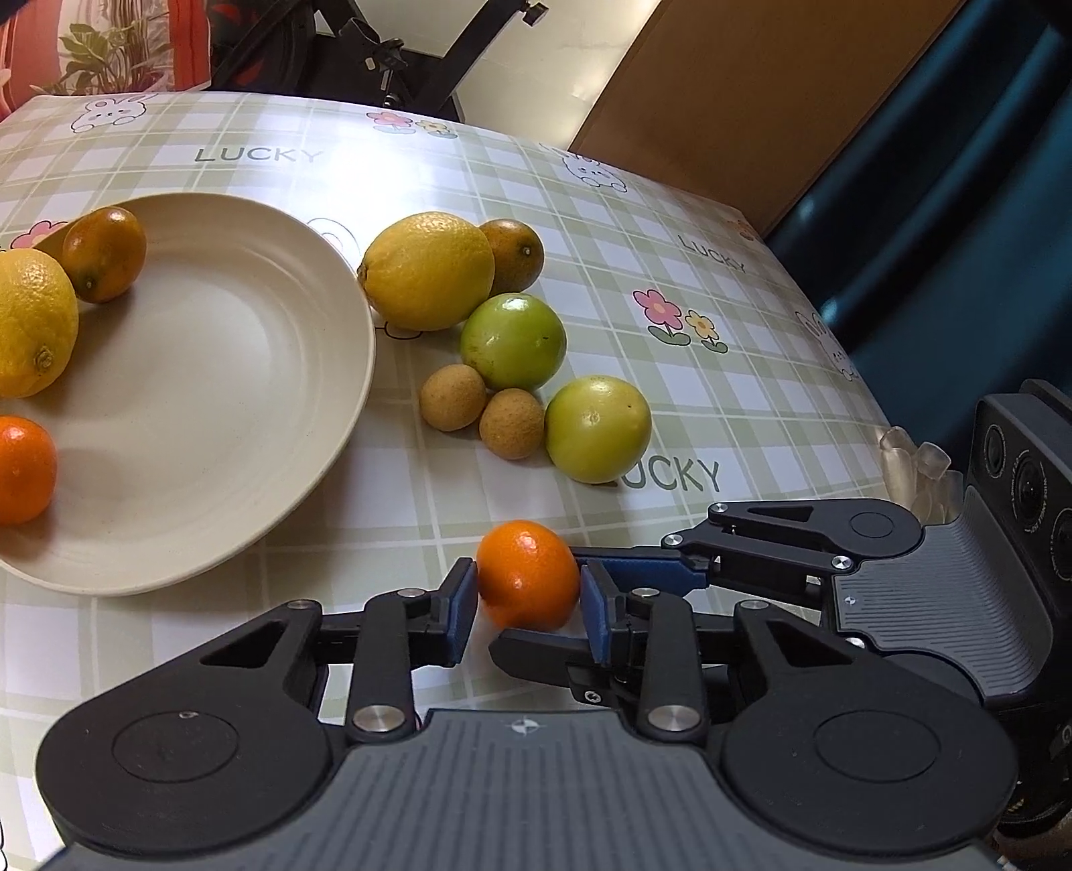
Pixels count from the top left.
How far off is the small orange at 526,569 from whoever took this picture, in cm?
roughly 15.1 centimetres
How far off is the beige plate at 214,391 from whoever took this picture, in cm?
roughly 16.7 centimetres
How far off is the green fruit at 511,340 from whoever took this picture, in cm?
roughly 20.1 centimetres
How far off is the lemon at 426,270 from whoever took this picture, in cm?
roughly 19.2 centimetres
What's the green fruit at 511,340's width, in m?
roughly 0.043 metres
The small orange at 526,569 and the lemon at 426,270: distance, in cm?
roughly 12.5 centimetres
